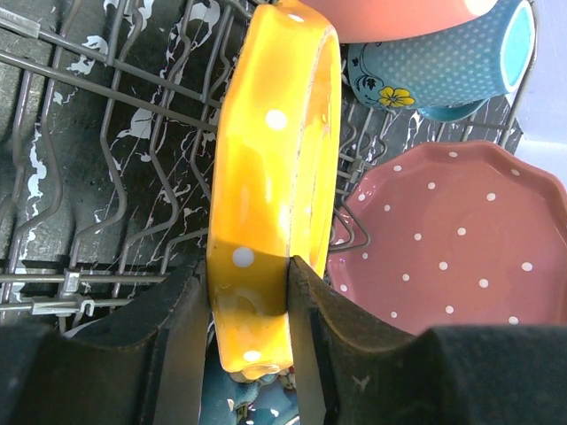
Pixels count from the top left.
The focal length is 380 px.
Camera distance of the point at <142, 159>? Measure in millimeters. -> 217 millimeters.
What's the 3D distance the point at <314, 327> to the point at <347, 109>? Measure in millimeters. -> 281 millimeters.
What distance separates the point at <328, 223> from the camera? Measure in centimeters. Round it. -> 27 centimeters.
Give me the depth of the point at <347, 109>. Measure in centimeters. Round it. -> 34 centimeters.
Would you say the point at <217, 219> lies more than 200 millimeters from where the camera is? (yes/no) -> No.
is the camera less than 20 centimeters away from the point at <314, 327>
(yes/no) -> Yes.
